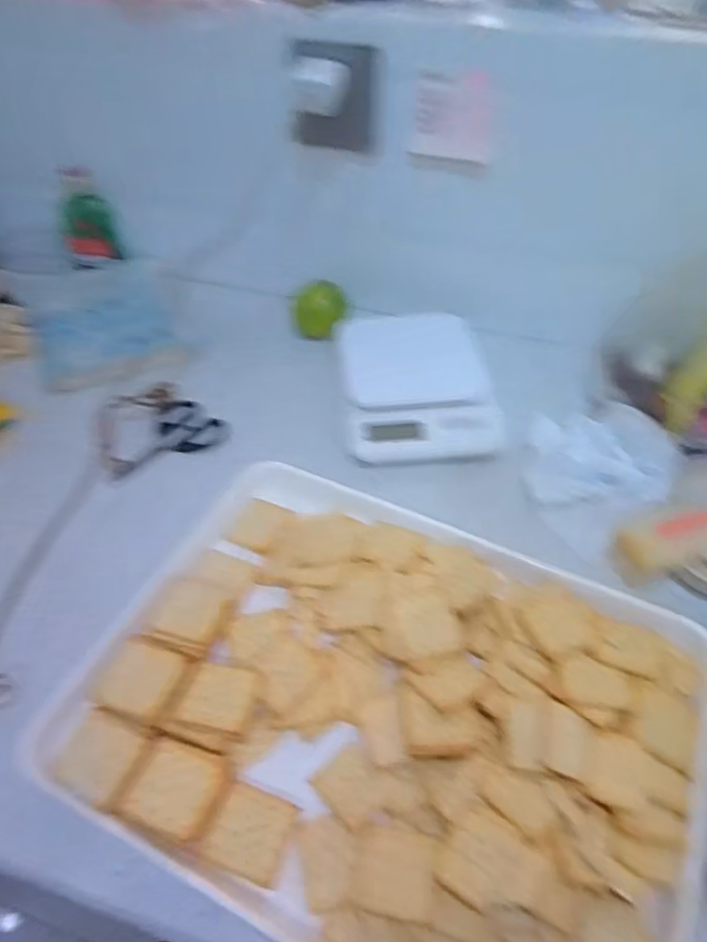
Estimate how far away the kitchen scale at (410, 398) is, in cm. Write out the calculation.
Opposite edges: (341, 390), (494, 390)
Real size ≈ 15.3 cm
Size in the image = 494 - 341 = 153 px
Focal length ≈ 630 px
Depth = focal length · real size / size in the image = 630 · 15.3 / 153 = 63.0 cm
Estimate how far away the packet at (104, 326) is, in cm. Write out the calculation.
Opposite edges: (35, 341), (173, 306)
Real size ≈ 16.0 cm
Size in the image = √((173 - 35)² + (341 - 306)²) = 142 px
Depth = focal length · real size / size in the image = 630 · 16.0 / 142 = 71.0 cm
